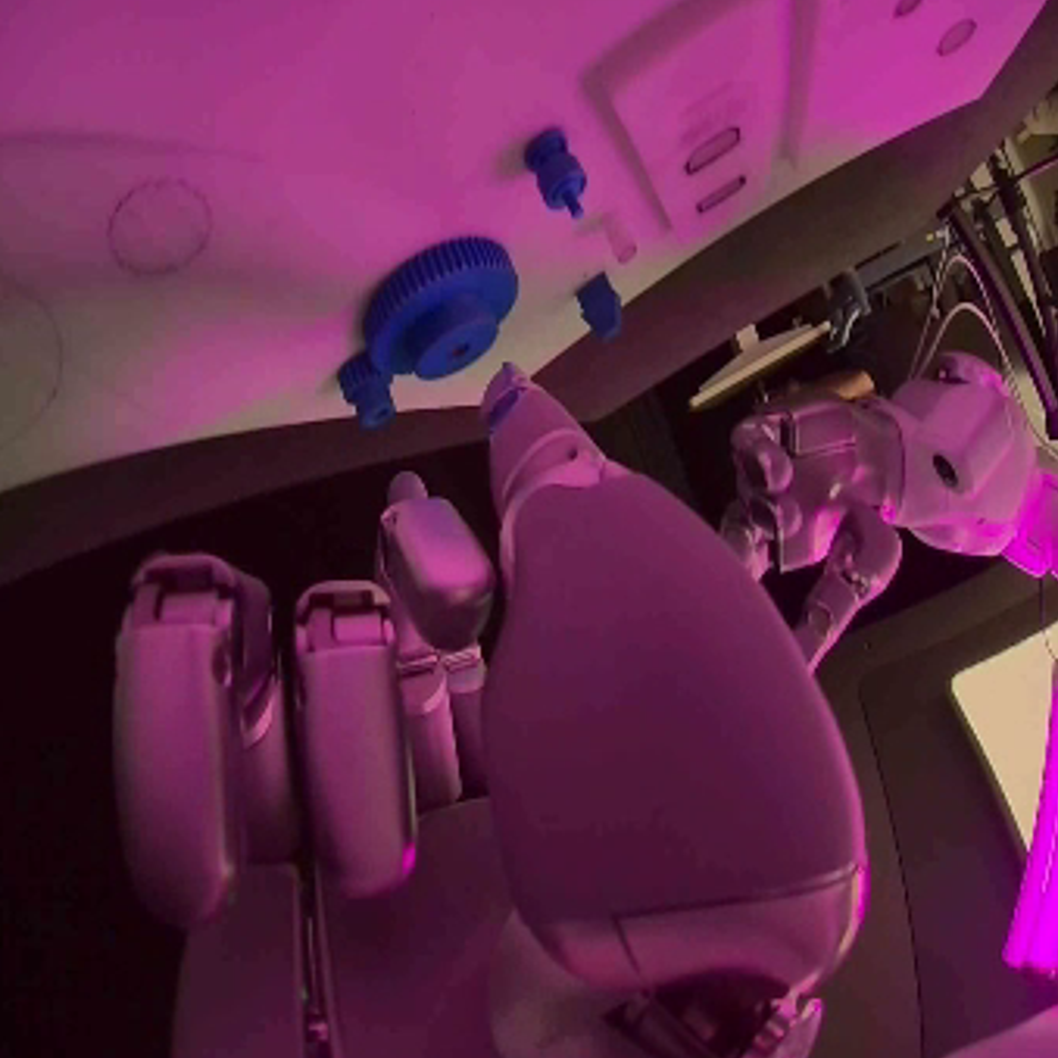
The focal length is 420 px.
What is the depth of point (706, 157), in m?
0.12
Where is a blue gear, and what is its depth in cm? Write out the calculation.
Position in the image: (444, 307)
Opposite edges: (369, 350), (514, 270)
Size in pixels = √((514 - 369)² + (350 - 270)²) = 166 px
True size ≈ 5.5 cm
Distance from the camera = focal length × true size / size in pixels = 420 × 5.5 / 166 = 13.9 cm
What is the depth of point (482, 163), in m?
0.10
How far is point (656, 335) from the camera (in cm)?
36.9
